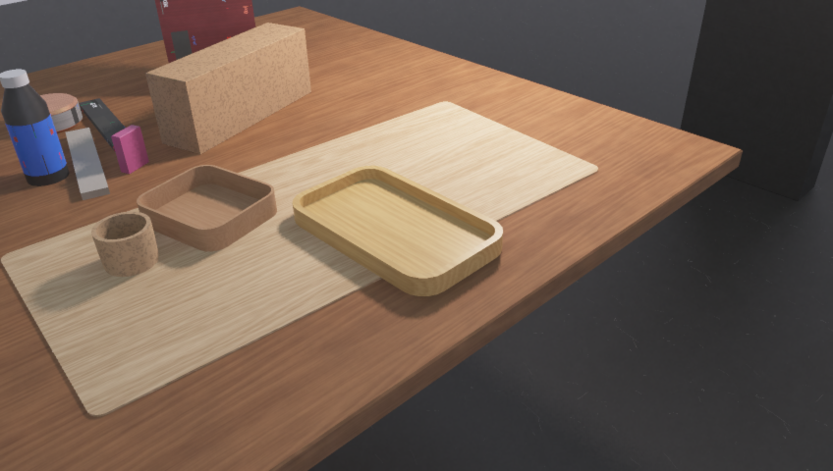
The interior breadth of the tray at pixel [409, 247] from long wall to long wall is 12.2 cm.
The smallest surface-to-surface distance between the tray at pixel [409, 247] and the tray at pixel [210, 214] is 2.4 cm.
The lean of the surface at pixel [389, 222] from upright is 90 deg.
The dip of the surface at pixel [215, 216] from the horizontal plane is 0 deg.
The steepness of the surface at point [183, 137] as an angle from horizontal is 90 deg.
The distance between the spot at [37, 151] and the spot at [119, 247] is 27.1 cm.
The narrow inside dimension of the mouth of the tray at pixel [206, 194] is 10.9 cm.
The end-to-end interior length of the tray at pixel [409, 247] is 21.7 cm.
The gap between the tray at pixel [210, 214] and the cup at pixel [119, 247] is 2.4 cm.
